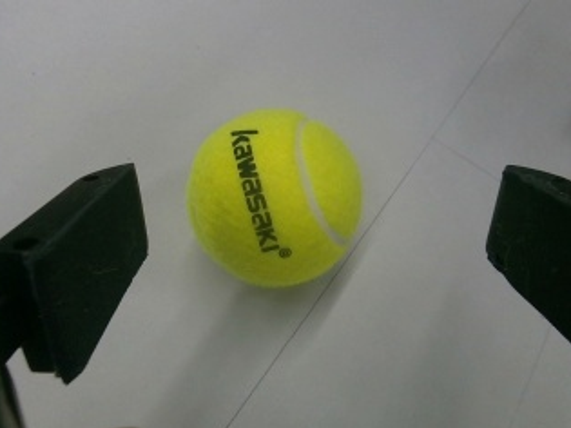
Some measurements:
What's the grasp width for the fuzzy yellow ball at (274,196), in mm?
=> 61
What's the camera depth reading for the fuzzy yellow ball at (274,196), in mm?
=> 123
